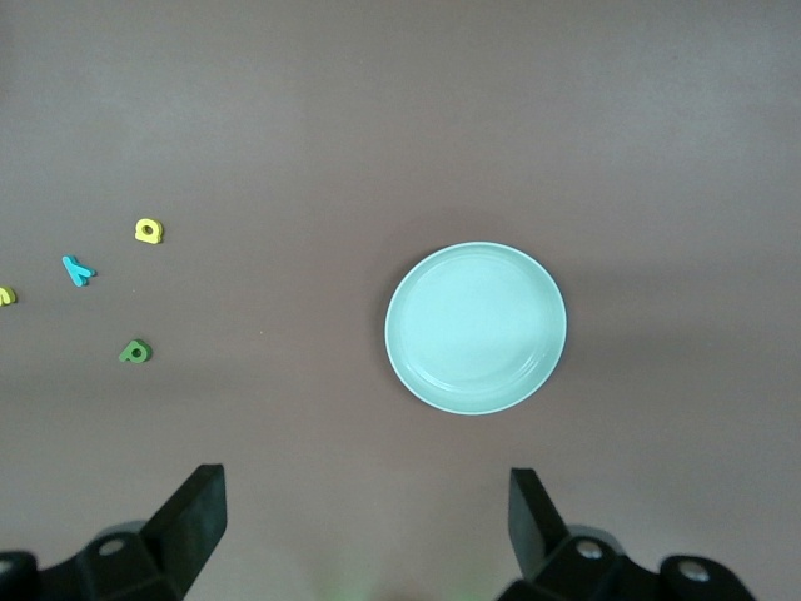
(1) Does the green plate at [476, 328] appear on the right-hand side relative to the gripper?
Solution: Yes.
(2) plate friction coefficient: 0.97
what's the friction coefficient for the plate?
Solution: The plate's friction coefficient is 0.97.
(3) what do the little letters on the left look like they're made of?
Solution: plastic or foam, probably
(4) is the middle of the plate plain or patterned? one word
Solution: plain
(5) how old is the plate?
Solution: can't tell from the photo
